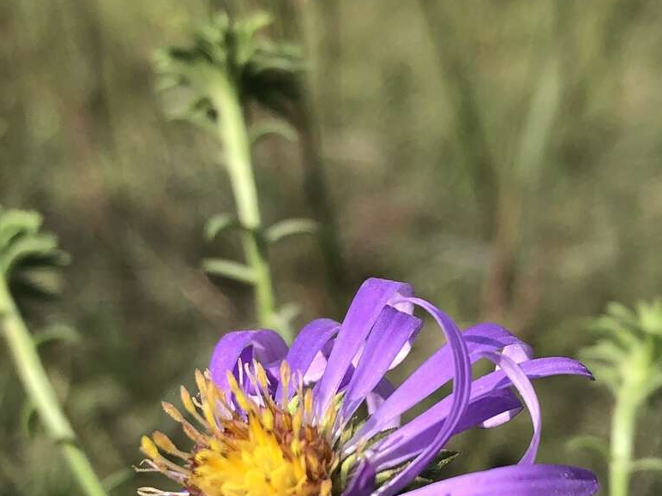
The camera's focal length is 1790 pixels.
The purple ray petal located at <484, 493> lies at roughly 12 centimetres from the camera.
